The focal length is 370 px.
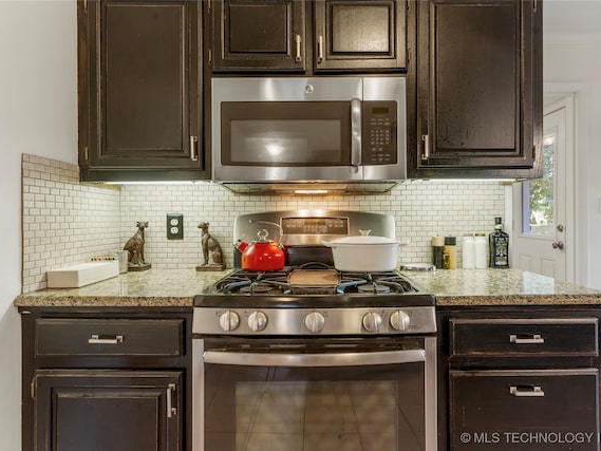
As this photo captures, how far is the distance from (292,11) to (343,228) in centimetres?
102

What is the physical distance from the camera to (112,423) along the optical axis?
51.8 inches

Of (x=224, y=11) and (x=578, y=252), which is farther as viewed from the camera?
(x=578, y=252)

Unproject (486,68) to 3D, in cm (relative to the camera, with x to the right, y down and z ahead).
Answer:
(81, -69, 157)

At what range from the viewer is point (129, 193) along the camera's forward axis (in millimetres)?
2024

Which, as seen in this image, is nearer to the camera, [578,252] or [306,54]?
[306,54]

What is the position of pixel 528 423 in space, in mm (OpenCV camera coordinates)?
(802, 694, 1253)

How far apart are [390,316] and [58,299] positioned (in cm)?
118

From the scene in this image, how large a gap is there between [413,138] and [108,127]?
134cm

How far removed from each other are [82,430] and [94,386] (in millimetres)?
157

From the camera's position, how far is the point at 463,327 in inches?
50.4

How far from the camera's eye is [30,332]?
4.48ft

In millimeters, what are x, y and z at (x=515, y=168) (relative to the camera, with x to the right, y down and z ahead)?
(965, -255, 1599)

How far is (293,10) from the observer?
1592 millimetres

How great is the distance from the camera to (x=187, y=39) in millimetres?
1606

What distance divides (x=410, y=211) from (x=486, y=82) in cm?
70

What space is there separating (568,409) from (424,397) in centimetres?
52

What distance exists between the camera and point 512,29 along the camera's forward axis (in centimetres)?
156

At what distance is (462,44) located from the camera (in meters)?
1.58

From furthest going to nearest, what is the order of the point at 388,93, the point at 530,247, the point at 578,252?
the point at 530,247 > the point at 578,252 > the point at 388,93

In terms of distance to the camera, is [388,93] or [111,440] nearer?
[111,440]

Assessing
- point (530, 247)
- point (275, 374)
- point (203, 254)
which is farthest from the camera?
point (530, 247)

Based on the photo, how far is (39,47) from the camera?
1475mm
